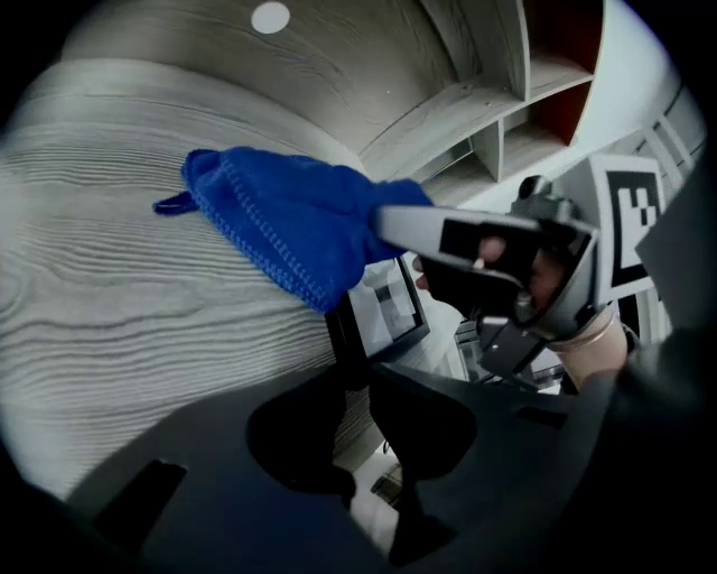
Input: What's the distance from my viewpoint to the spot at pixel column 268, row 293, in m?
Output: Roughly 0.091 m.
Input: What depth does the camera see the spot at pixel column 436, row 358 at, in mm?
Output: 237 mm, roughly.
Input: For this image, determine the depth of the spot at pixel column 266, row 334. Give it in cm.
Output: Its depth is about 8.2 cm.
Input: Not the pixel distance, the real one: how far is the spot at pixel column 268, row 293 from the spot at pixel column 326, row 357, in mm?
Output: 54 mm
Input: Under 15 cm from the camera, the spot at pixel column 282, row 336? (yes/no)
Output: Yes.
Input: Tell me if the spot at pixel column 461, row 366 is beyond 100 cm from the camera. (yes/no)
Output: Yes.
